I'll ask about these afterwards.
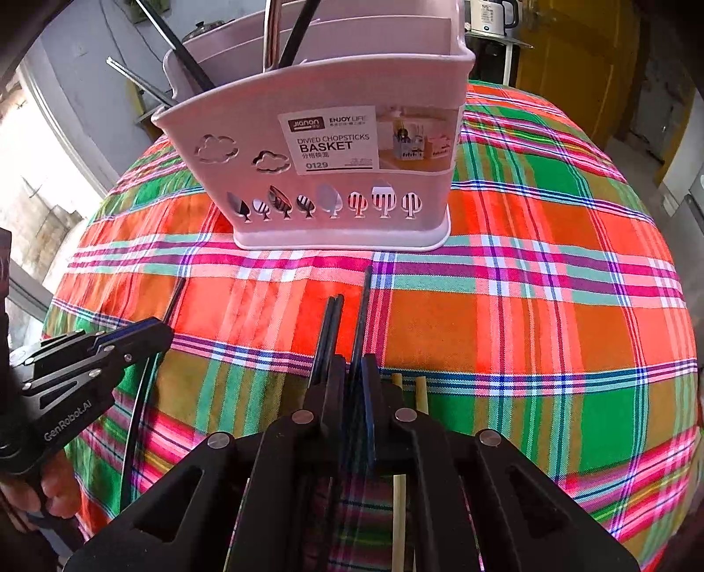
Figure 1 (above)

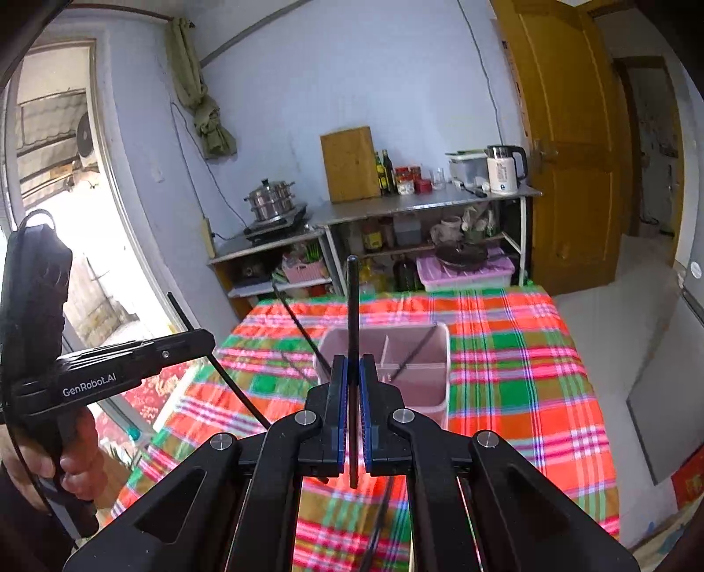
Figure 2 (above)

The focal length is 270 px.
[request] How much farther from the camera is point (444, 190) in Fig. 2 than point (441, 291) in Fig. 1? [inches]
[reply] 48 in
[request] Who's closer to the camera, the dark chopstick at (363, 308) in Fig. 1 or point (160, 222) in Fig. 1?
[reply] The dark chopstick at (363, 308) in Fig. 1
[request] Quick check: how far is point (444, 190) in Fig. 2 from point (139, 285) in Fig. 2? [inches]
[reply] 72 in
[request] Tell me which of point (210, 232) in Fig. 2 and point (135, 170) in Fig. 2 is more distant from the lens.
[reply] Point (210, 232) in Fig. 2
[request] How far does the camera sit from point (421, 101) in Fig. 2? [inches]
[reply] 49 in
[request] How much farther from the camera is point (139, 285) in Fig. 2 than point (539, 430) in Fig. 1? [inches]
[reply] 45 in
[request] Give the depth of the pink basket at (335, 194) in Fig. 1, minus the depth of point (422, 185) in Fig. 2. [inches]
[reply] -51 in
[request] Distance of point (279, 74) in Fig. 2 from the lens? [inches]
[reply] 49 in
